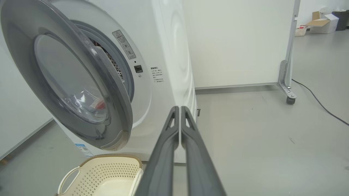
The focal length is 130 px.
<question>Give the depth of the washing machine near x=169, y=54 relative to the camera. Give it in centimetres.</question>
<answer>36.2 centimetres.</answer>
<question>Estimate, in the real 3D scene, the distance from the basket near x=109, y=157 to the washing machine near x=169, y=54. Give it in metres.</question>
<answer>0.485 metres.</answer>
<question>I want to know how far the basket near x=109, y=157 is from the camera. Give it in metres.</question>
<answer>0.564 metres.</answer>
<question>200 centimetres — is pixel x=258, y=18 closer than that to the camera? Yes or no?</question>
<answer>Yes.</answer>
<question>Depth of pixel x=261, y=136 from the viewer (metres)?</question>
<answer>0.669 metres.</answer>
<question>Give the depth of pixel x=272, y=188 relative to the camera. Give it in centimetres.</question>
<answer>47.0 centimetres.</answer>
